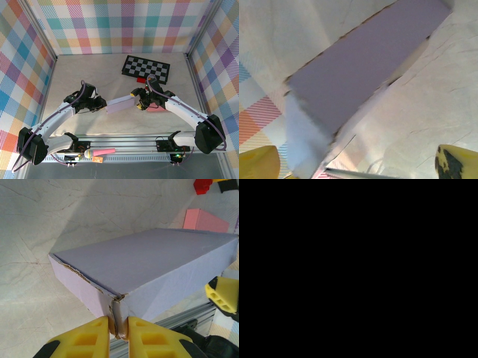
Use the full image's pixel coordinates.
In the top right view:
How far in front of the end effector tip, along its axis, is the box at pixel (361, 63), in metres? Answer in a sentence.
Depth-wise, along the approach, the box at pixel (361, 63) lies in front of the fingers by 0.025 metres.
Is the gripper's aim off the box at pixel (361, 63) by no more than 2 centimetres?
No
